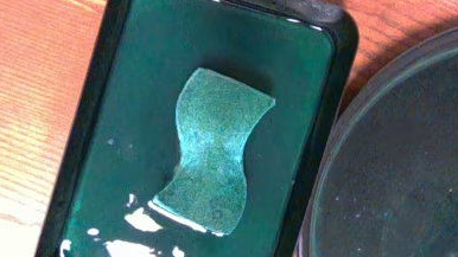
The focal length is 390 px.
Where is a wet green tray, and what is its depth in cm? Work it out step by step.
Pixel: (90, 113)
Edge pixels: (75, 117), (312, 186)
Apparent span = √((312 - 75)² + (186 - 117)²) = 247 px
Actual span ≈ 19.1 cm
Depth = focal length × actual span / apparent span = 390 × 19.1 / 247 = 30.2 cm
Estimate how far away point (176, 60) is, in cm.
32.0
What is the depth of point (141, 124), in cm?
32.2
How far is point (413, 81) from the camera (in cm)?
31.8
